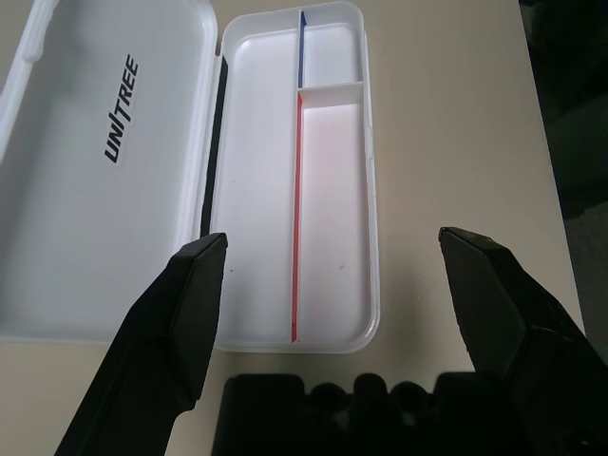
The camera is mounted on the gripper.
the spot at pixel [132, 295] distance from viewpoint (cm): 16
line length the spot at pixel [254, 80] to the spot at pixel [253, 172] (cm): 6
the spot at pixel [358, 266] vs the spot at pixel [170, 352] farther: spot at pixel [358, 266]
